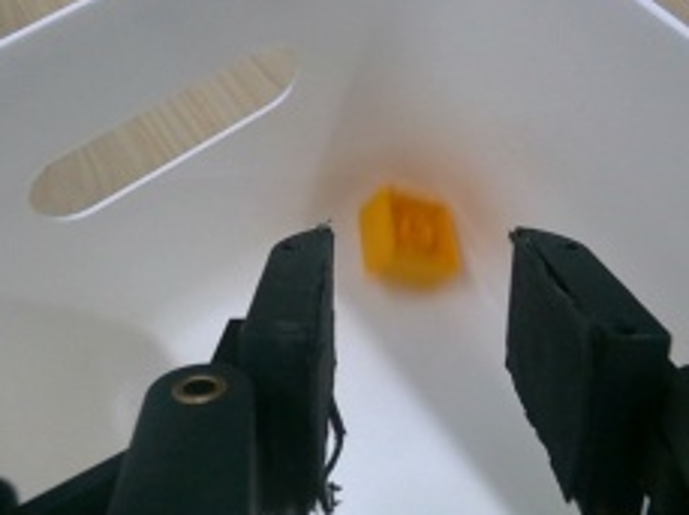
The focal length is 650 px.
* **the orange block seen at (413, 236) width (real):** 1.5 inches
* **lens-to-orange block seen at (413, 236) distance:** 9.9 inches
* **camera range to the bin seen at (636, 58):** 5.7 inches
